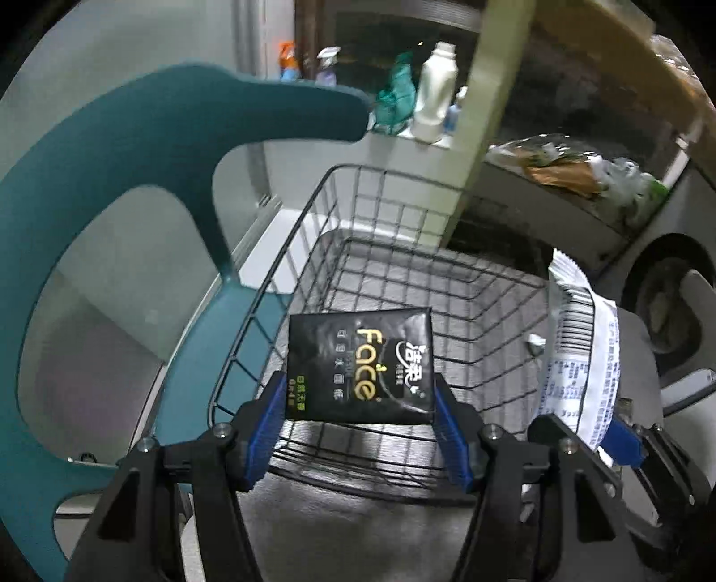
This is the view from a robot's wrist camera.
Is the black Face tissue pack at (360, 365) nearer to the camera than the spot at (207, 211), or the other way round?
Answer: The black Face tissue pack at (360, 365)
How much deeper does the spot at (314, 137) sit in the image than the spot at (345, 394)? (Unit: meters)
Answer: 0.130 m
The spot at (248, 211) — depth? (Unit: meters)
Answer: 0.924 m
Looking at this photo, what's the depth of the spot at (347, 498)? (Unit: meters)
Answer: 0.206 m
Need depth of the spot at (297, 390) from the camera. (Unit: meters)
Answer: 0.115 m
